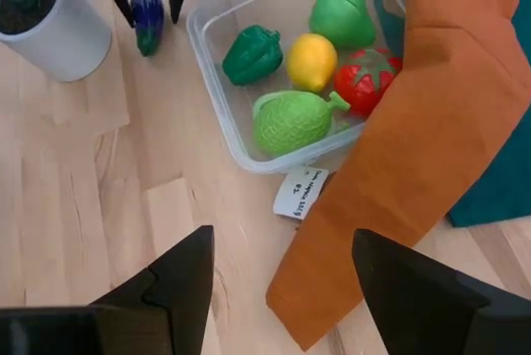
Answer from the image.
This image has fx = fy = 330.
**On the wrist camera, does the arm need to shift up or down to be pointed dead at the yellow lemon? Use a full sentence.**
In my own camera frame, to point at the yellow lemon I have to go up.

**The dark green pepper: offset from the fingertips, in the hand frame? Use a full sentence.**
To bring the fingertips to the dark green pepper, the gripper must move 0 in to the left, 2 in up and 8 in forward.

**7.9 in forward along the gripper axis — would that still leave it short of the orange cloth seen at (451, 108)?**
No.

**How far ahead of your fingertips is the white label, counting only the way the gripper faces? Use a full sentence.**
The gripper's remaining advance to be level with the white label is 6 in.

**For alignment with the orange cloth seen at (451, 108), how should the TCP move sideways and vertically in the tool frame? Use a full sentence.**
The end effector points straight at the orange cloth seen at (451, 108) after shifting 4 in to the right and 1 in up.

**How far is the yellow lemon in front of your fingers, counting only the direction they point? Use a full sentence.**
Along the tool axis, the yellow lemon sits beyond the tool tip by 8 in.

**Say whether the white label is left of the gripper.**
No.

